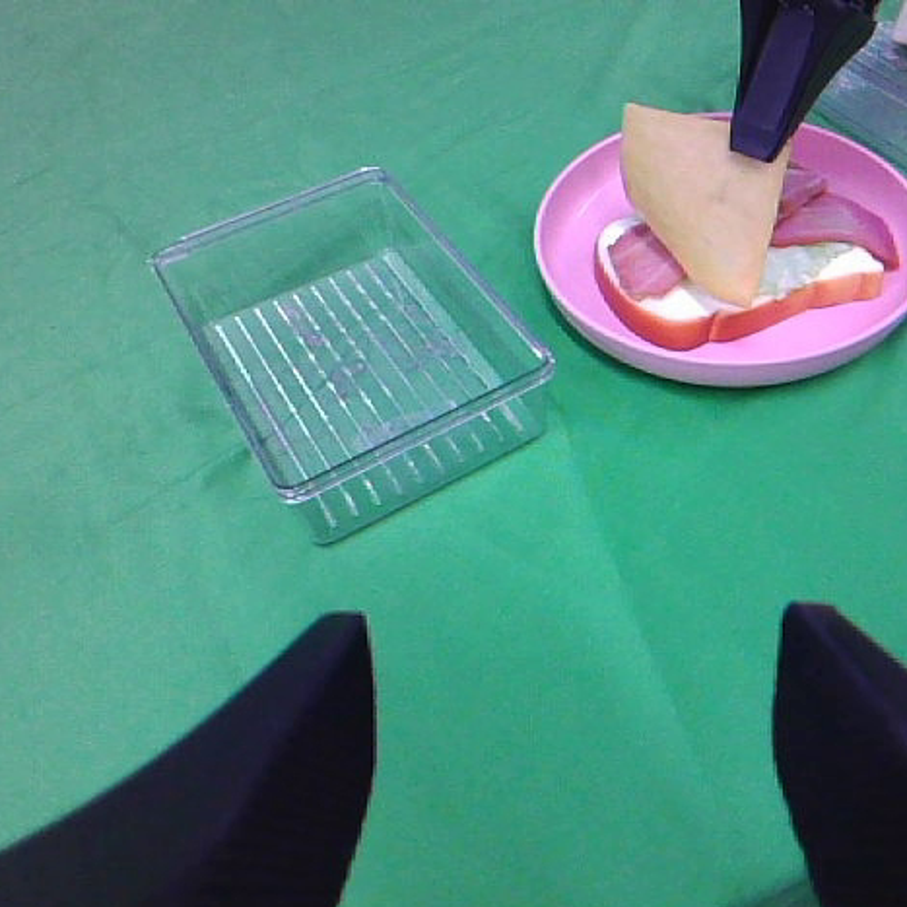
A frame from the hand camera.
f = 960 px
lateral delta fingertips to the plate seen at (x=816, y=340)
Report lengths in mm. right by 133 millimetres
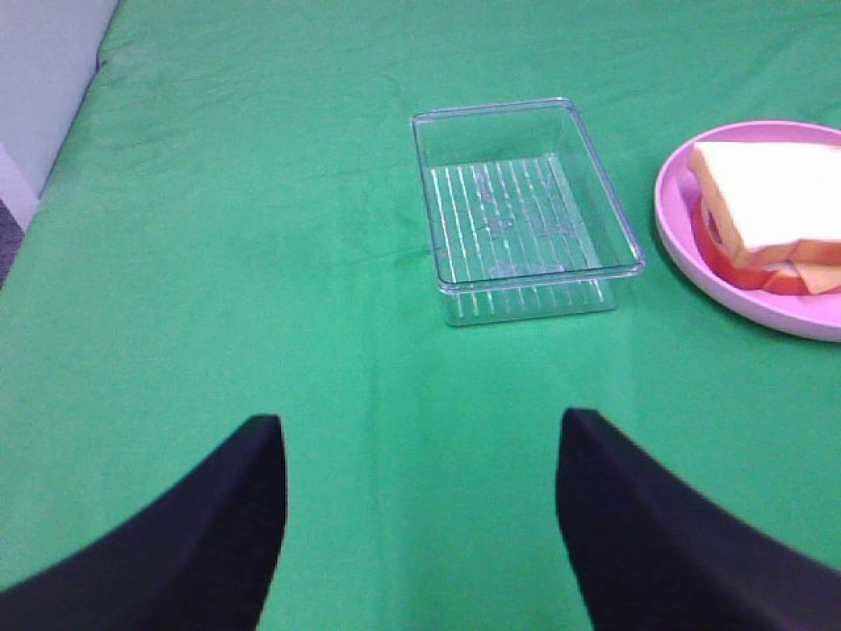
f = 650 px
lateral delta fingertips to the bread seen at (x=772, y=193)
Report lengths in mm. right by 246 millimetres
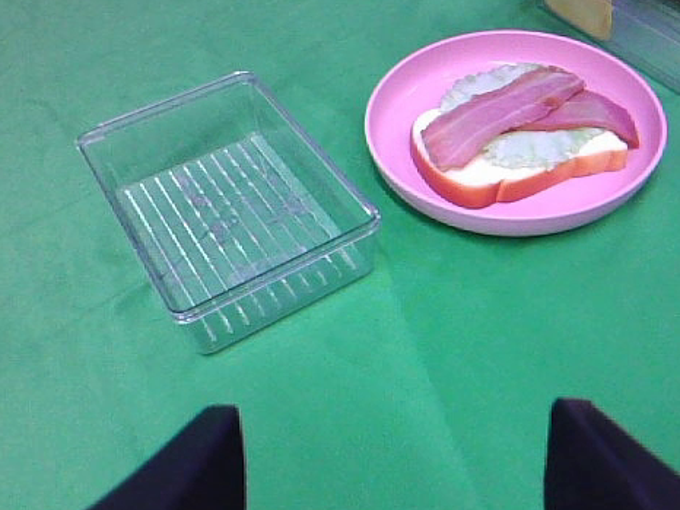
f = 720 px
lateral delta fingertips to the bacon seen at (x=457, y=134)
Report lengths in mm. right by 52 millimetres
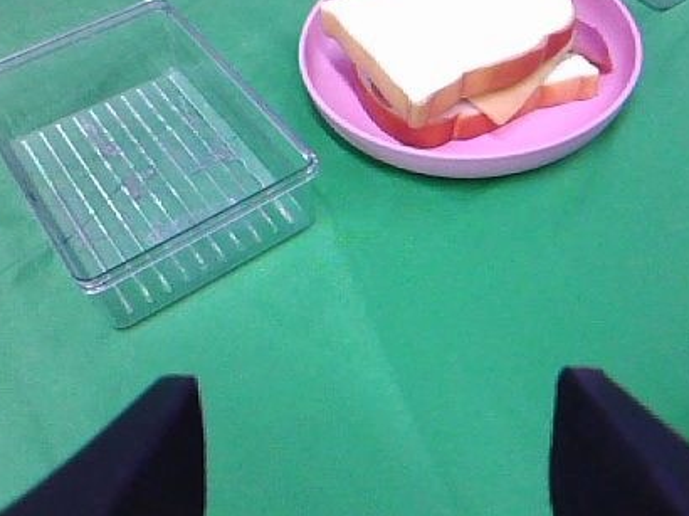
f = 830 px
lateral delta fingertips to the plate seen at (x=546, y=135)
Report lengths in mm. right by 110 millimetres
